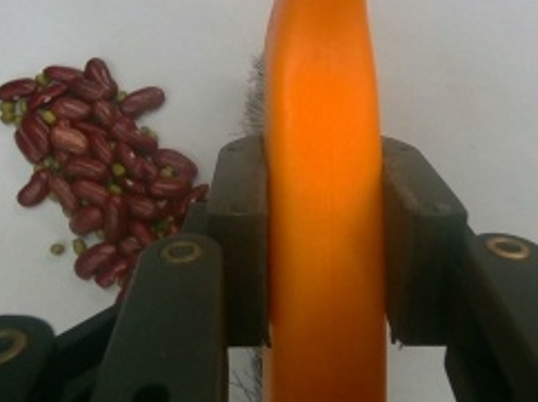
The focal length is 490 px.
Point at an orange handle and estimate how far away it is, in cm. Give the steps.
Position in the image: (323, 358)
Opposite edges: (270, 182), (379, 182)
Span in the image = 379 − 270 = 109 px
Real span ≈ 1.9 cm
Depth = focal length × real span ÷ span in the image = 490 × 1.9 ÷ 109 = 8.5 cm
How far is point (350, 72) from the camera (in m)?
0.08
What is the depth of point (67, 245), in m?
0.17
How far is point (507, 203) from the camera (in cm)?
18.3
